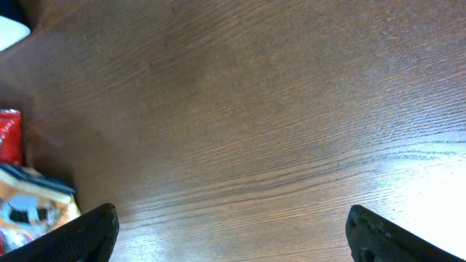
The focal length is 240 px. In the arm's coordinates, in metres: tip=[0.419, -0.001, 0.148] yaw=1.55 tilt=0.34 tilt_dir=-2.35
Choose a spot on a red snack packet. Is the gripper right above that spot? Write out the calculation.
Red snack packet: pixel (12, 117)
Spot straight below the gripper: (269, 136)
Offset right in the image ≈ -0.347 m
Offset up in the image ≈ 0.005 m
Image right, in the arm's axes = (cos(yaw), sin(yaw)) = (cos(1.55), sin(1.55)) = (0.021, 1.000)
Image up, in the arm's axes = (-sin(yaw), cos(yaw)) = (-1.000, 0.021)
Move = offset right · image right + offset up · image up = -0.347 · (0.021, 1.000) + 0.005 · (-1.000, 0.021) = (-0.012, -0.347) m
Goal = tip + move = (0.419, -0.001) + (-0.012, -0.347) = (0.407, -0.348) m
Distance to move = √((-0.012)² + (-0.347)²) = 0.347 m
Lined up (within 0.02 m)? 0.347 ≥ 0.02, so no
